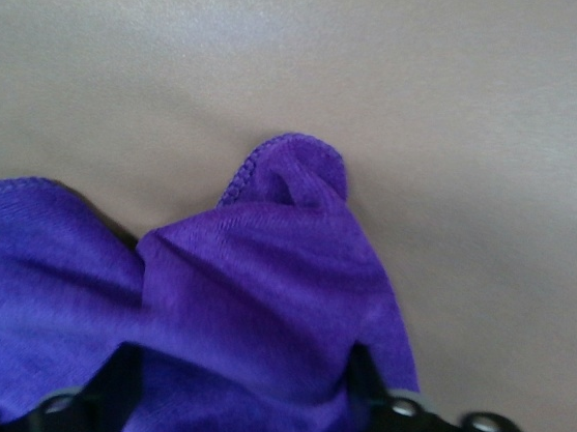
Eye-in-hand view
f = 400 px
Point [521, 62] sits 0.12 m from the camera.
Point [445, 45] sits 0.12 m from the camera.
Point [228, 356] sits 0.13 m from the camera.
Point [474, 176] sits 0.13 m from the camera.
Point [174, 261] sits 0.14 m from the camera.
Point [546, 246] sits 0.14 m from the camera.
